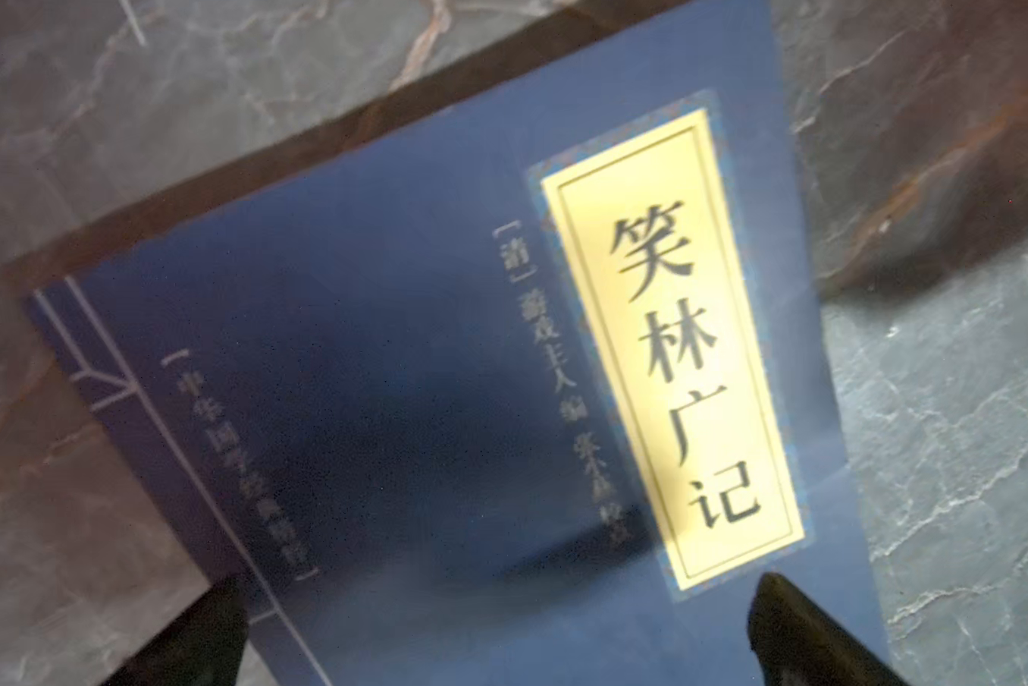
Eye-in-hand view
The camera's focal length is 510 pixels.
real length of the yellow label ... 9.2 cm
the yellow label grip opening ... 3.1 cm
